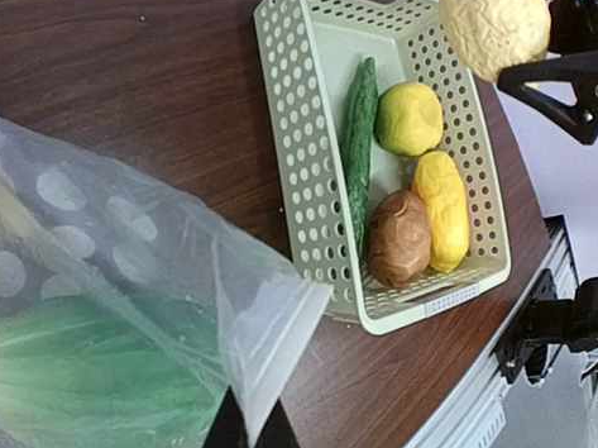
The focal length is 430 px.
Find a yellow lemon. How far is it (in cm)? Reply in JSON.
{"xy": [407, 118], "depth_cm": 36.8}
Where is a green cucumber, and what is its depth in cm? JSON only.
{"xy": [358, 166], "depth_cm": 35.2}
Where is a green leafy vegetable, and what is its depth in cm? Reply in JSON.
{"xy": [66, 381], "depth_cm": 20.5}
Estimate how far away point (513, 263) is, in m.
0.500
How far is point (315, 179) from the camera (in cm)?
29.7
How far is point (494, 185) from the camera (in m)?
0.366
